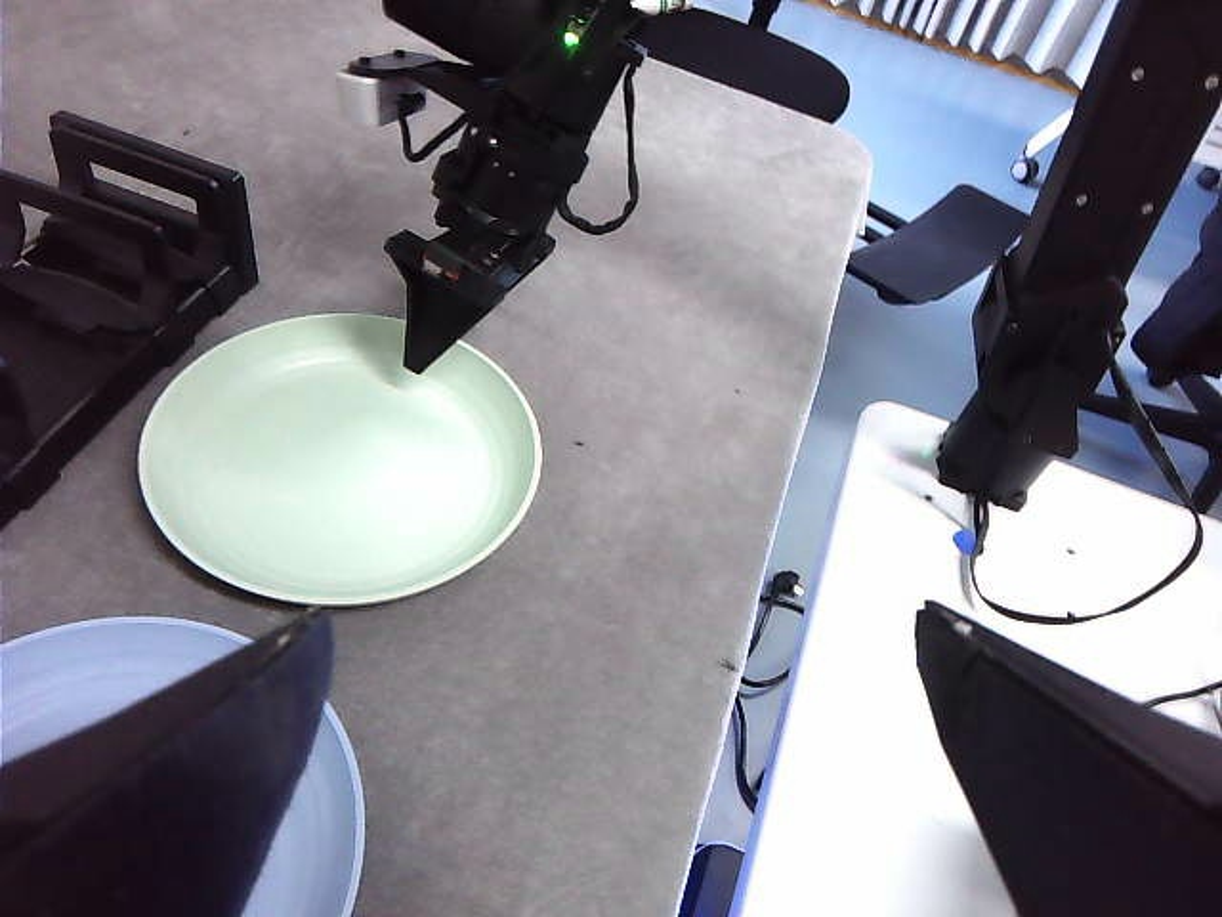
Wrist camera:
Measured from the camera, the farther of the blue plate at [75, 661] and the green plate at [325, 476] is the green plate.
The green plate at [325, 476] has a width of 204 mm.
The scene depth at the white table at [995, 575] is 519 mm.
